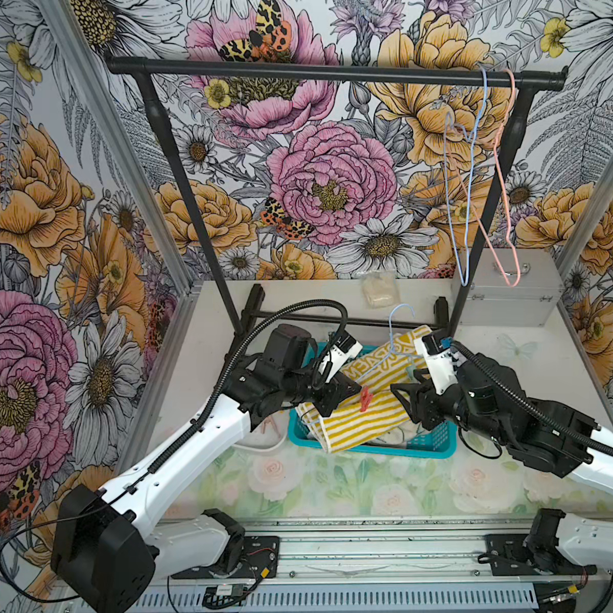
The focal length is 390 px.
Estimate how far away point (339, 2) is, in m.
0.737
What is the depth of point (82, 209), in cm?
80.6
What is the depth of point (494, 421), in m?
0.519
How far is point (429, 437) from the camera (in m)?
0.903
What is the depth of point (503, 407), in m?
0.488
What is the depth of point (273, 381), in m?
0.600
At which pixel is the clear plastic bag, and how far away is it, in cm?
(380, 288), 119.6 cm
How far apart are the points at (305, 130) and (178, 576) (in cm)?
96.8
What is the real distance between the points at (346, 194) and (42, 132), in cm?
63.8
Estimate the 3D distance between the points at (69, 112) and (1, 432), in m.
0.611
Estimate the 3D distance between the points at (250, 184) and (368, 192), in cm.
30.9
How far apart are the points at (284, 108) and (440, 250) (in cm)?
58.4
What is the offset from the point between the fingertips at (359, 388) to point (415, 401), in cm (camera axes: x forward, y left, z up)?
-16.5, -8.4, 1.1
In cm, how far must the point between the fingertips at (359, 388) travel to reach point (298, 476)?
26.5
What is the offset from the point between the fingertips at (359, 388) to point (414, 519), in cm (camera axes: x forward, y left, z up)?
6.3, -11.8, -28.9
